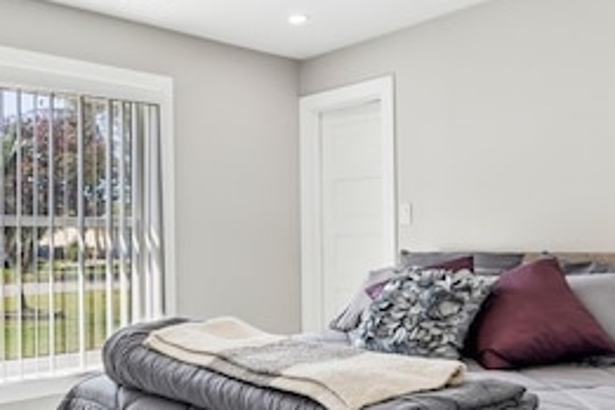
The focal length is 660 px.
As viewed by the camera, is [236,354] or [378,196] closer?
[236,354]

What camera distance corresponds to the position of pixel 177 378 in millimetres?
1757

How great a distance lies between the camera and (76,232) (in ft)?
11.7

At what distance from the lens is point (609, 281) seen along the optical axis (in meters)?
2.57

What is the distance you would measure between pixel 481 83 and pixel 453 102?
195 mm

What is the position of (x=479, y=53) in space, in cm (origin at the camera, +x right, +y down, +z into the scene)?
(91, -81, 366)

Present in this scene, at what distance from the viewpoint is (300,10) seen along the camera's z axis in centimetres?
365

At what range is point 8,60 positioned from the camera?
3267 mm

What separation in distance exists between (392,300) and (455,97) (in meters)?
1.59

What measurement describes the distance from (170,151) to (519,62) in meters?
1.99

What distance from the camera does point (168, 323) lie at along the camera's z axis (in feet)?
7.10

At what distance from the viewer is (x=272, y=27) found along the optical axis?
3.93 meters

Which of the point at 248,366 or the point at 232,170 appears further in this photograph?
the point at 232,170

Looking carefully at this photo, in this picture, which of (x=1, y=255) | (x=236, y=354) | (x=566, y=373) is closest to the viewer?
(x=236, y=354)

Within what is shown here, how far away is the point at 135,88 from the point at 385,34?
1.55 meters

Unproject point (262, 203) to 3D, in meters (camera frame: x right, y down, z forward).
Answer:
(-0.31, 0.00, 4.40)

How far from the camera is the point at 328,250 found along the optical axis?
4609 millimetres

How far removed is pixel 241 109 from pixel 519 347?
2.58 meters

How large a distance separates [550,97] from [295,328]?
222 cm

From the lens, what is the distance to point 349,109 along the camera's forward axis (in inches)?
178

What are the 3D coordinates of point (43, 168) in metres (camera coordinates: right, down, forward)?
(-1.40, -0.19, 3.42)

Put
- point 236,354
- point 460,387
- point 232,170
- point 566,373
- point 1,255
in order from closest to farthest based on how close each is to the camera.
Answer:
1. point 460,387
2. point 236,354
3. point 566,373
4. point 1,255
5. point 232,170

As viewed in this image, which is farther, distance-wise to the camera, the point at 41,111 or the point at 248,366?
the point at 41,111
